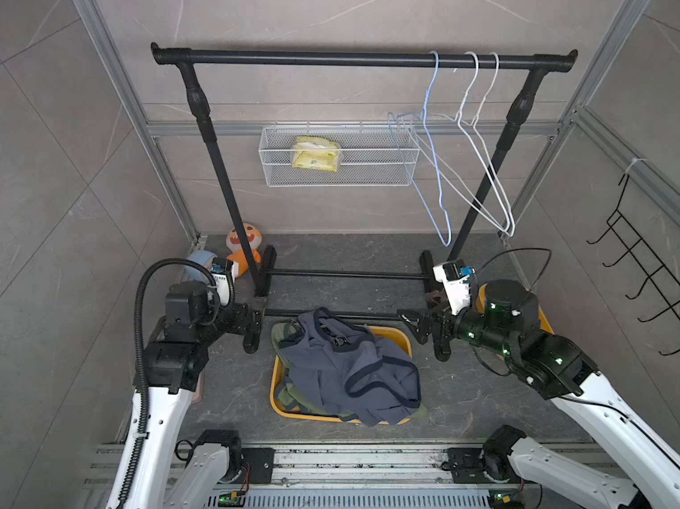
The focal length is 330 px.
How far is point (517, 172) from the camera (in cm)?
107.1
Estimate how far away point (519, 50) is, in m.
0.792
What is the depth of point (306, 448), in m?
0.788
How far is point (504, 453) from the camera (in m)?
0.637
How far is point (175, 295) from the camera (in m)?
0.489
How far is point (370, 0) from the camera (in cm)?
71.4
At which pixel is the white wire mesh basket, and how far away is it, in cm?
(300, 156), 88.3 cm
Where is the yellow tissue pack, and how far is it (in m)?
(310, 152), 0.879 m
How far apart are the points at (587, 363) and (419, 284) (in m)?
0.640
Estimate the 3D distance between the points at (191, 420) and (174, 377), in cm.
46.7
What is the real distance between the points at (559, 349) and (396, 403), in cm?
36.1
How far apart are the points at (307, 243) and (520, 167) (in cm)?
76.4
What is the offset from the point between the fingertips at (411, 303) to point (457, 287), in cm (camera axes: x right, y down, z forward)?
5.5, -4.2, -9.9
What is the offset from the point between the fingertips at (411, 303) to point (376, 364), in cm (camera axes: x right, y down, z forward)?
-6.8, 13.5, 3.4
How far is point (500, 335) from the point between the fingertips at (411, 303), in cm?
18.4
